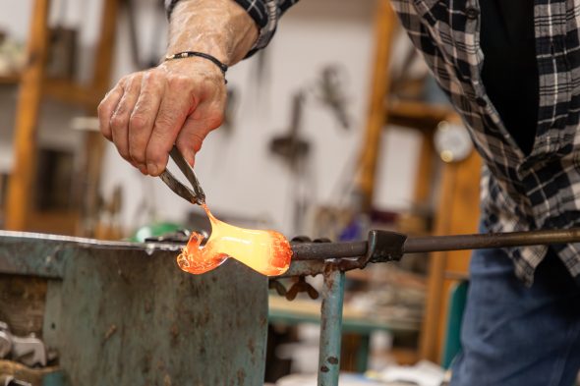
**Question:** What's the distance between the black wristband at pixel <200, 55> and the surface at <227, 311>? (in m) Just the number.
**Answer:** 0.30

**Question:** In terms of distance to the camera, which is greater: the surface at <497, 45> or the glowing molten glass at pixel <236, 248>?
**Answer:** surface at <497, 45>

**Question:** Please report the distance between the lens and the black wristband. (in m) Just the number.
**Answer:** 1.40

